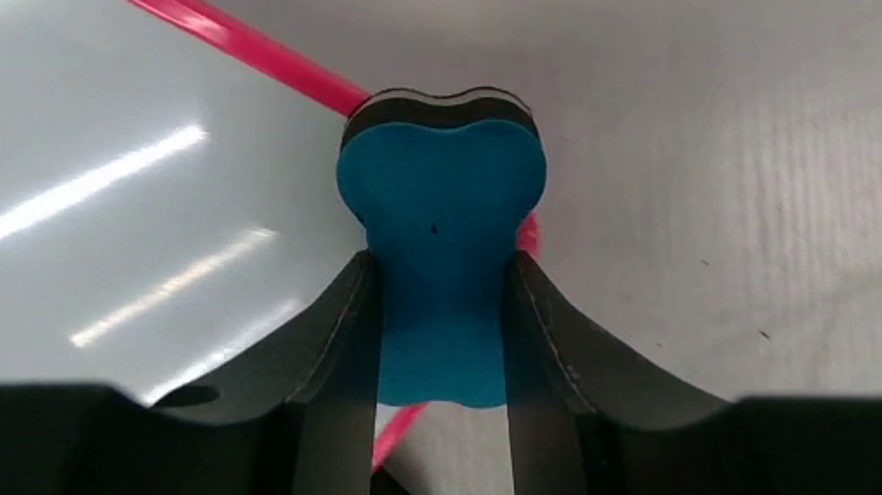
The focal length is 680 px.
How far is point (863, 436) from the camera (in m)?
0.03
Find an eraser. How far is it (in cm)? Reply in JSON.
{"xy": [440, 207], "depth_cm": 13.4}
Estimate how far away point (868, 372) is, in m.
0.18
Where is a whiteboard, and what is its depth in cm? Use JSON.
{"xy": [65, 181], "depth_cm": 25.0}
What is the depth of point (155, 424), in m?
0.04
